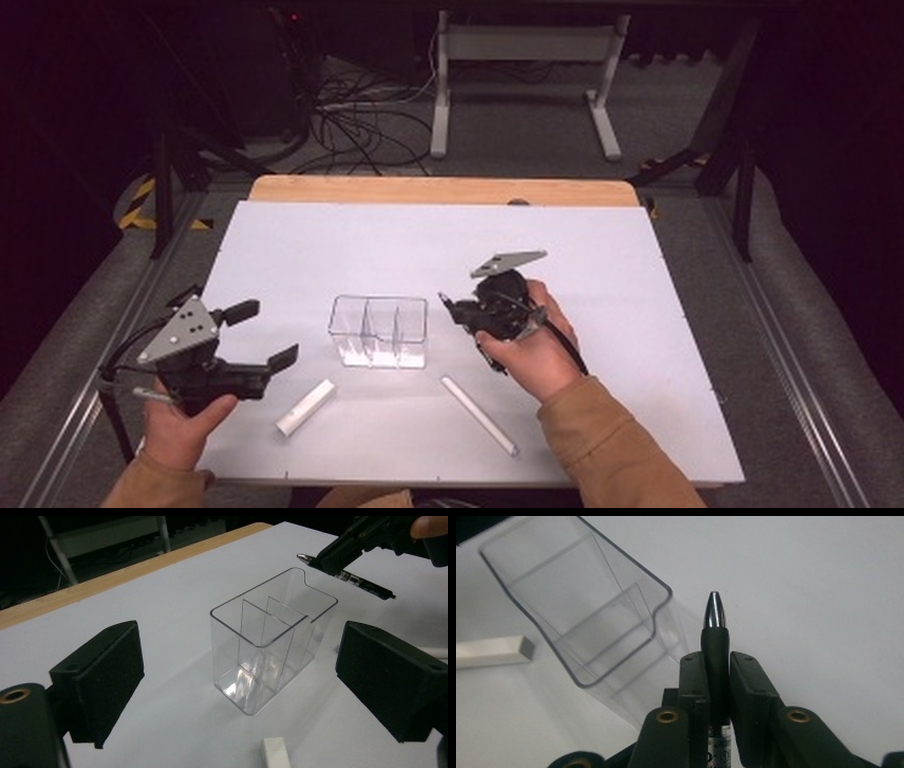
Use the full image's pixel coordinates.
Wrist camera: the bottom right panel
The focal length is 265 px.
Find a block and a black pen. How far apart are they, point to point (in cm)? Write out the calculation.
Block: pixel (482, 652), depth ≈ 23.0 cm
Black pen: pixel (715, 642), depth ≈ 10.5 cm
Gap in the image plane ≈ 19.1 cm
Depth gap = 23.0 - 10.5 = 12.5 cm
Distance = √(gap in the image plane² + depth gap²) = √(19.1² + 12.5²) = 22.8 cm
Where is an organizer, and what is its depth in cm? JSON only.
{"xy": [582, 603], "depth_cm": 25.4}
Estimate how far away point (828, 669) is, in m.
0.197
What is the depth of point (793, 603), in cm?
22.9
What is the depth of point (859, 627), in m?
0.209
